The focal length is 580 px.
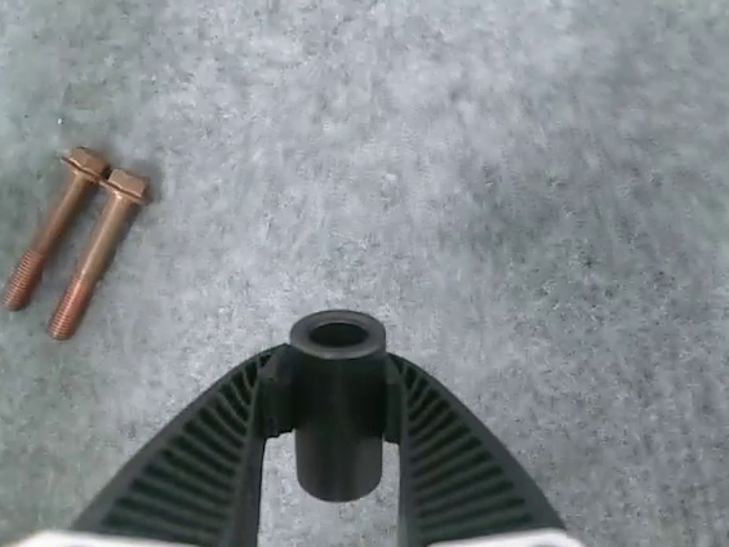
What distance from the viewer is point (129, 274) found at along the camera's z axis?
0.244 metres

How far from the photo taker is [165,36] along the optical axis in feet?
0.824

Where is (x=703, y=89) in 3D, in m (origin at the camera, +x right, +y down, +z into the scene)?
(0.125, -0.068, 0.213)

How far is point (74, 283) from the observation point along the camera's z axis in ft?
0.781

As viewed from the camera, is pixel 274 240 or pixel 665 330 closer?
pixel 665 330

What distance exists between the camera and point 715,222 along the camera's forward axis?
0.686 feet

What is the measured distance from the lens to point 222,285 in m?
0.237

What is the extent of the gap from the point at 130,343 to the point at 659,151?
0.721 ft

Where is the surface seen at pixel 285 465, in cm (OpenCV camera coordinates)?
(-3.0, 7.4, 22.7)

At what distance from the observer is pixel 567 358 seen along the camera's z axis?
21.3cm

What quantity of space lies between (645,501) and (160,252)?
0.680ft

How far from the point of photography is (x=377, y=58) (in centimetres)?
23.5

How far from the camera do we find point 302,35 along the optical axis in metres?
0.241

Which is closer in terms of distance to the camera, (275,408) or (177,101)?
(275,408)

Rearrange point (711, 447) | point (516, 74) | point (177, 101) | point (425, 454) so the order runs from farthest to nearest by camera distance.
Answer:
1. point (177, 101)
2. point (516, 74)
3. point (711, 447)
4. point (425, 454)

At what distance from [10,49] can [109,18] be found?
0.049 metres

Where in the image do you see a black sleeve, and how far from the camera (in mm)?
[337,413], 118 mm

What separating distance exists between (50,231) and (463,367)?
0.176 metres
